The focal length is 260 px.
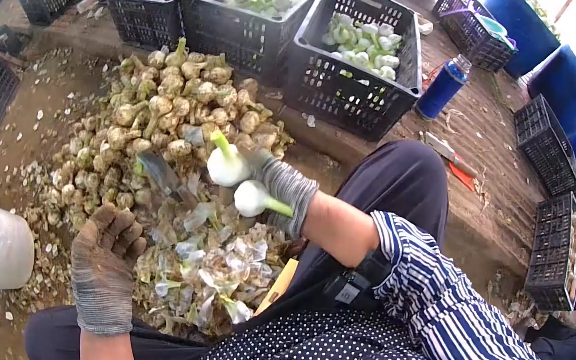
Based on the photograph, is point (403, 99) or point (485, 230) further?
point (485, 230)

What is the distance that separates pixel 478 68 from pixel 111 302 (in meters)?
1.519

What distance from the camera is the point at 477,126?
0.866 meters

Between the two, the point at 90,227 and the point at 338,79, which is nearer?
the point at 90,227

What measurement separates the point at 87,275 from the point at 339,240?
286 millimetres

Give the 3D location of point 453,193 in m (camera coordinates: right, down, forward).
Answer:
(0.529, 0.035, 0.714)

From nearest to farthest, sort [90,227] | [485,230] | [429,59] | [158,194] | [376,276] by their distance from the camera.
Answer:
[90,227]
[376,276]
[158,194]
[485,230]
[429,59]

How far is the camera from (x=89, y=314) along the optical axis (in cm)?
18.4

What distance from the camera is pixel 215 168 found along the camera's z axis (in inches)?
12.77

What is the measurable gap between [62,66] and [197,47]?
2.353 ft

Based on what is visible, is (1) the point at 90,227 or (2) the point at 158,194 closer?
(1) the point at 90,227

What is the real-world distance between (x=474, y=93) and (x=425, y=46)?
313mm

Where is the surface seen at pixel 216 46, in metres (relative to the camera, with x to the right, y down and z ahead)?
(-0.196, -0.389, 0.665)

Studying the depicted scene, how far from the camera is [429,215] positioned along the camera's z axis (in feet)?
1.056

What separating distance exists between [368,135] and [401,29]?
403 millimetres

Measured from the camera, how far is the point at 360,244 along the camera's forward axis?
0.292m

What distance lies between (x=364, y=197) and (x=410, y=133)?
0.519 m

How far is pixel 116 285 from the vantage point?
0.776ft

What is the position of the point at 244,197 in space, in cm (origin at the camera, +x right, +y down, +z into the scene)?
(-5.4, 2.1, 31.8)

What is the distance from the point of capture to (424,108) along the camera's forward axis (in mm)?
767

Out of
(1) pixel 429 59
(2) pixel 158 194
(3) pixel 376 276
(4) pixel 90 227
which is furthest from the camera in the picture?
(1) pixel 429 59

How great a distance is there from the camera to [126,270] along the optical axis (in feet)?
0.883

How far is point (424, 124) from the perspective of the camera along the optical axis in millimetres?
785
